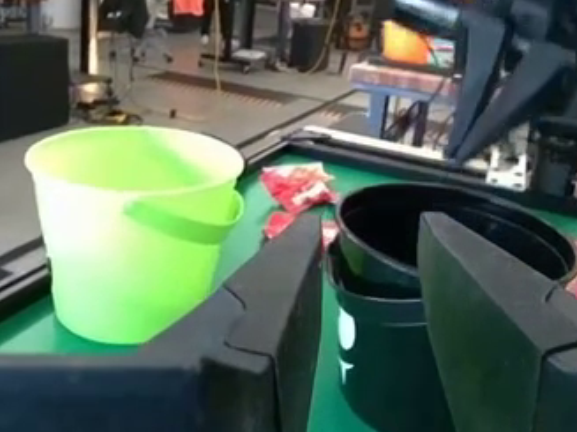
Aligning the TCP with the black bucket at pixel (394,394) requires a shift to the right.
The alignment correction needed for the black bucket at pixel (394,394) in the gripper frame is 0.027 m right and 0.180 m down.
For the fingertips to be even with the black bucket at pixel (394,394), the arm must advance 0.151 m.
